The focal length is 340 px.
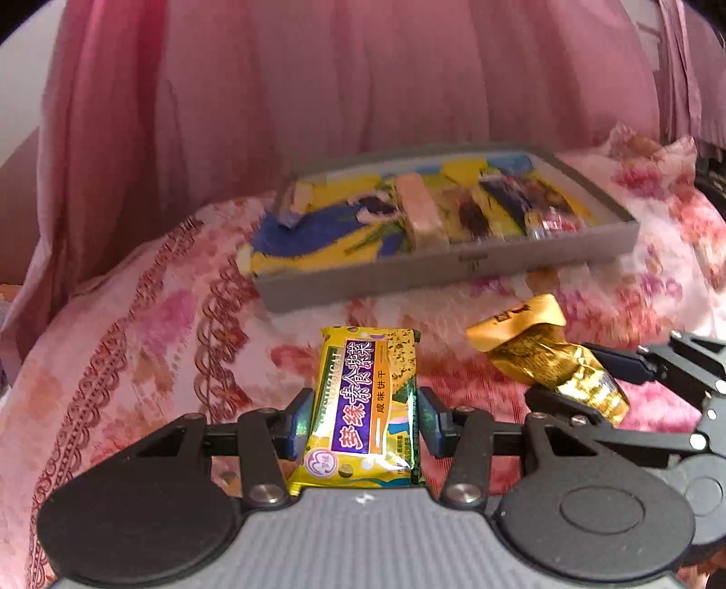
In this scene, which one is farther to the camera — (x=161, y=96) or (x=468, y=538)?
(x=161, y=96)

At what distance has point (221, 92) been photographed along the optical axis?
39.8 cm

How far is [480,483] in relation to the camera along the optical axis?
0.204ft

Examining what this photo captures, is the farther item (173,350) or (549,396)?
(173,350)

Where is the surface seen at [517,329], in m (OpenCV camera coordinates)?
(0.086, 0.008, 0.178)

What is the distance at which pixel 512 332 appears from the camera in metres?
0.179

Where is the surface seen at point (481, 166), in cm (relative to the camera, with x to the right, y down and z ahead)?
(16.0, -20.5, 41.4)

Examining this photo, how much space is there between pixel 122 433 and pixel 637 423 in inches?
16.86

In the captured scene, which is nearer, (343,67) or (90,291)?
(90,291)

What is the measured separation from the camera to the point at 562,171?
34.3 cm

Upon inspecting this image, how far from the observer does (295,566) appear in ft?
0.137

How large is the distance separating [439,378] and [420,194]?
0.173 meters

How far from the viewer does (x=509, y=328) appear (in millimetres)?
180

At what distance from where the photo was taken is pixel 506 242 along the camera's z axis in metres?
0.235

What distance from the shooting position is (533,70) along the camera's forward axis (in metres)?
0.435

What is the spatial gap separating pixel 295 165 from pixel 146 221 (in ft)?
0.988

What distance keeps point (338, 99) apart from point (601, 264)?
0.476 m
